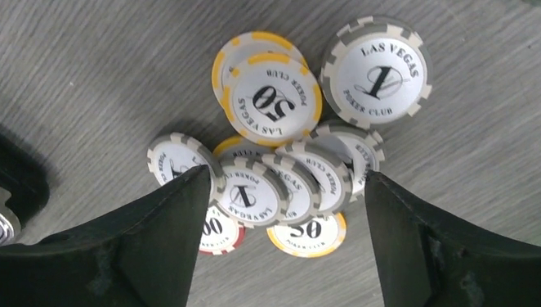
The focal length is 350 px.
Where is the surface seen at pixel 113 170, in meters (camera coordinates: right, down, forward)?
(-0.077, 0.008, 0.179)

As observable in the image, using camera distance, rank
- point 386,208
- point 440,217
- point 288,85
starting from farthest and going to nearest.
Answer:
point 288,85 → point 386,208 → point 440,217

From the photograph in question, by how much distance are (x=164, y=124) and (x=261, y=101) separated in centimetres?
4.9

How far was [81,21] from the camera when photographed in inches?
5.56

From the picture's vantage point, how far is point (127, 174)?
179 mm

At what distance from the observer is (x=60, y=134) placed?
6.75 inches

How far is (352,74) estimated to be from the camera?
12.6 centimetres

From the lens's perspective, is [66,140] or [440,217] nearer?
[440,217]

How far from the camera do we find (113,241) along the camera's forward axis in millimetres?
76

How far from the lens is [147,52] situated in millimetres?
144

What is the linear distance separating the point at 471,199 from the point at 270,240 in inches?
3.99

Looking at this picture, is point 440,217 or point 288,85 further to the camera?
point 288,85

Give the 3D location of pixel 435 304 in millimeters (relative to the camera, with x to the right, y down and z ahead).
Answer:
(36, 33, 76)

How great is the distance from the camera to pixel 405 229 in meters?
0.095

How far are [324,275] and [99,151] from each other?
0.134 metres

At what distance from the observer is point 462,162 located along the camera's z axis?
0.150 m

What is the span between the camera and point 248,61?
13.4 cm

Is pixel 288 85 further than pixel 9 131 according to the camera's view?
No

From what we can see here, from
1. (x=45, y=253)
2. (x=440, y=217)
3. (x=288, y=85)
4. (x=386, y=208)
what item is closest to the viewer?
(x=45, y=253)

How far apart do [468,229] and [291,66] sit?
8.1 cm

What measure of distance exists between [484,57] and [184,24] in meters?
0.115

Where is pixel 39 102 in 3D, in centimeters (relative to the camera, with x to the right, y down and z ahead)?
(-10.4, -2.3, 16.4)

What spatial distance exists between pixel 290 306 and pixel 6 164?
0.166 meters
